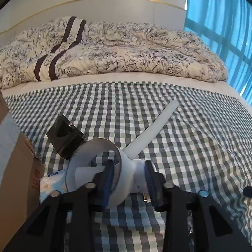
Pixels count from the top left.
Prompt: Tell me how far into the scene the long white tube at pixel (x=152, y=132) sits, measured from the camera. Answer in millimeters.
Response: Close to 213 mm.

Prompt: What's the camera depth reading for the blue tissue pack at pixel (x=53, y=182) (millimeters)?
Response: About 122 mm from the camera.

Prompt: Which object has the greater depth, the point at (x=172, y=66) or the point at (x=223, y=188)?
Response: Looks like the point at (x=172, y=66).

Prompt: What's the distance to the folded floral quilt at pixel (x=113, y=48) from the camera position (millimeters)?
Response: Around 457 mm.

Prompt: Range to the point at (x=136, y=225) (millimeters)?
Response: It's about 102 mm away.

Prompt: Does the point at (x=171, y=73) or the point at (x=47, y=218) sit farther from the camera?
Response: Looks like the point at (x=171, y=73).

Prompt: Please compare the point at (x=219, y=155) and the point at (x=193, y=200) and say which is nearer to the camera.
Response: It's the point at (x=193, y=200).

